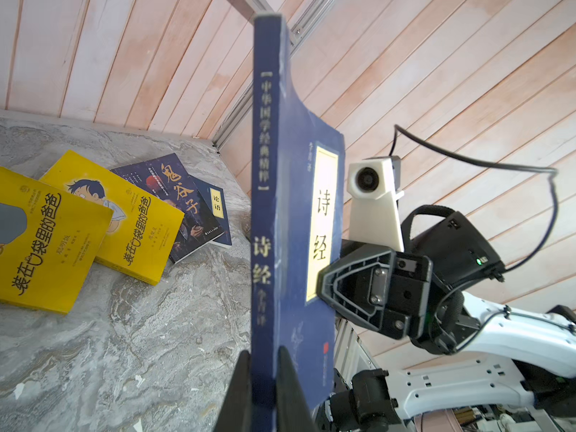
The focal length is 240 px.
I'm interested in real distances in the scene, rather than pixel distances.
If I drew a straight line from the spot at (365, 212) to the spot at (209, 314), how long would it be?
They're about 0.337 m apart.
What's the distance to the spot at (206, 332) from the camera position?
It's 0.403 m away.
Which is closest to the camera between the spot at (271, 279) and the spot at (209, 314)?
It's the spot at (271, 279).
What's the length of the vector from the spot at (516, 51) to the spot at (65, 240)?
Approximately 0.915 m.
I'd like the distance from the camera to the spot at (65, 240).
I'd say 0.292 m.
Which is the more faraway one, the spot at (148, 353) or the spot at (365, 212)?
That would be the spot at (148, 353).
what is distance between the spot at (271, 279) and the spot at (148, 353)
The distance is about 0.354 m.
